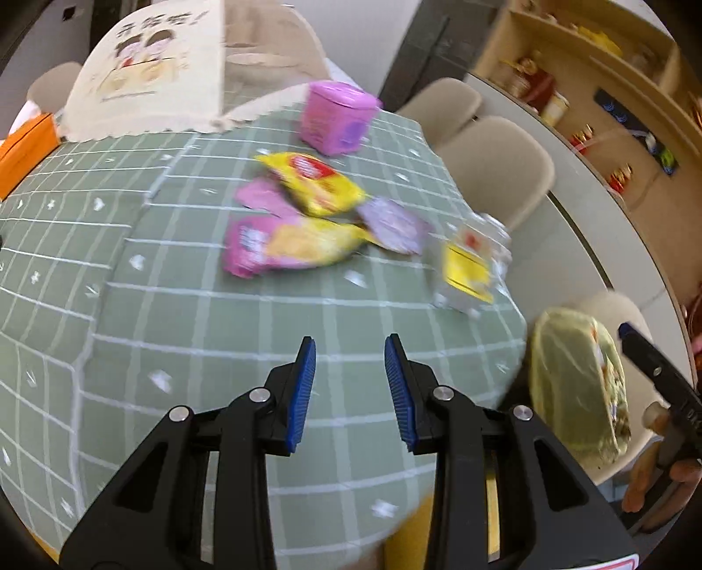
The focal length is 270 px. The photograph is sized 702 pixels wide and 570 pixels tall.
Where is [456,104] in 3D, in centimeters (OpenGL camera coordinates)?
(47.8, 77.5, -92.8)

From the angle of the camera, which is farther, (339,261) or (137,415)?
(339,261)

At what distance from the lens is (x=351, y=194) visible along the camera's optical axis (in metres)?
0.27

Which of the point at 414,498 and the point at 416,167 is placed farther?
the point at 416,167

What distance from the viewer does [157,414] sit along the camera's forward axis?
12.8 cm

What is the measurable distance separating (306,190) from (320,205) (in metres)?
0.03

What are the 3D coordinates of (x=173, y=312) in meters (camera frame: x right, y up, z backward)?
(-0.130, -0.024, -0.170)

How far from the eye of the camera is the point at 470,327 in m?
0.25

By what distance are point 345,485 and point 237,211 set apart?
250mm

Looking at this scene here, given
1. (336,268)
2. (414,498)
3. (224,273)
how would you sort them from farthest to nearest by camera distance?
1. (336,268)
2. (224,273)
3. (414,498)

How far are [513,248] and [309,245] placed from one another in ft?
3.18

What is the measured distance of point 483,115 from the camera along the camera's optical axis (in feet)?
3.03

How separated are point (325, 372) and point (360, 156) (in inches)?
12.09

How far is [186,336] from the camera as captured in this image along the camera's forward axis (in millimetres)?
165

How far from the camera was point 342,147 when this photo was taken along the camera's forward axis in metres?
0.33

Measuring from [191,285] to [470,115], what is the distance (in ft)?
3.79

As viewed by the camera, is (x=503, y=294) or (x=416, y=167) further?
(x=416, y=167)

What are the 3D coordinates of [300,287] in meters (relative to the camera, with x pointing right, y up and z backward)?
(-0.038, -0.006, -0.217)

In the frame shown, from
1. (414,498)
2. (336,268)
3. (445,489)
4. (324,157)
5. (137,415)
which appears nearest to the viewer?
(445,489)

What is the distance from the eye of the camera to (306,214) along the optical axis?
25.9cm

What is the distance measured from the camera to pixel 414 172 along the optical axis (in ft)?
1.27

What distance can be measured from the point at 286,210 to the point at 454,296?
18.4 centimetres

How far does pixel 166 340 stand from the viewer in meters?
0.16
